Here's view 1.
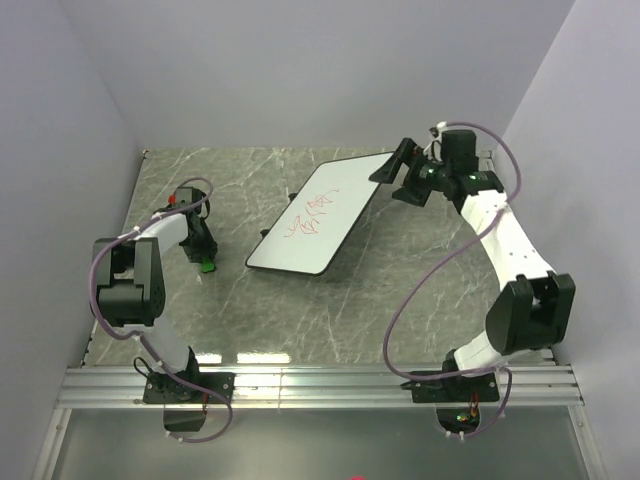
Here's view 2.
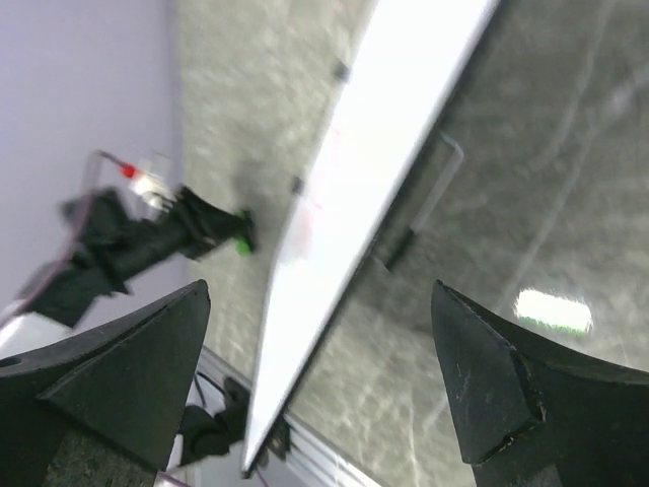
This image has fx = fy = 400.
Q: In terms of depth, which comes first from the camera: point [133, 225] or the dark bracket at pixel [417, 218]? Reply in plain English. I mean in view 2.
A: The dark bracket at pixel [417, 218] is closer to the camera.
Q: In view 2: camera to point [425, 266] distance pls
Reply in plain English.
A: Close to 405 mm.
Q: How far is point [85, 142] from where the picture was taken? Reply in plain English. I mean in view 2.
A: About 718 mm.
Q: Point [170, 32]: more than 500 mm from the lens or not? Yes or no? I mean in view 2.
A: Yes
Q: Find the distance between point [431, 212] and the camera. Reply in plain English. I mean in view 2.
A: Roughly 392 mm.
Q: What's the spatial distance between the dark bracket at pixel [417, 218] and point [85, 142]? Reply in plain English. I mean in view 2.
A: ~640 mm
